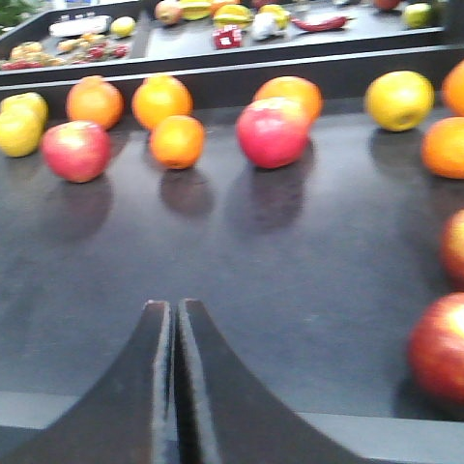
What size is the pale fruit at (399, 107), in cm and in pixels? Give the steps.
Actual span ~ 8.3 cm
Edge pixels: (399, 71), (399, 130)
Apparent span = 130 - 71 = 59 px
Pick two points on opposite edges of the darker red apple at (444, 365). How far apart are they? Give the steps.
Actual span ~ 6.9 cm
Edge pixels: (444, 297), (444, 406)
Apparent span = 406 - 297 = 109 px
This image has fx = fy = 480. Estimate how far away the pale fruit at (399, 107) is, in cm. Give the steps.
Depth = focal length * actual span / apparent span = 480 * 8.3 / 59 = 67.5 cm
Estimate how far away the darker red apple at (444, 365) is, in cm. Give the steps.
Depth = focal length * actual span / apparent span = 480 * 6.9 / 109 = 30.4 cm
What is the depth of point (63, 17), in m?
1.561
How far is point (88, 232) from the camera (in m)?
0.599
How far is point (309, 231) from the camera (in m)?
0.532
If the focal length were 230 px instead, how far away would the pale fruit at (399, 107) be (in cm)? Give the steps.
Depth = focal length * actual span / apparent span = 230 * 8.3 / 59 = 32.4 cm
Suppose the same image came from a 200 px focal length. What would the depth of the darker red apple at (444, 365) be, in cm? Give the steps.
Depth = focal length * actual span / apparent span = 200 * 6.9 / 109 = 12.7 cm
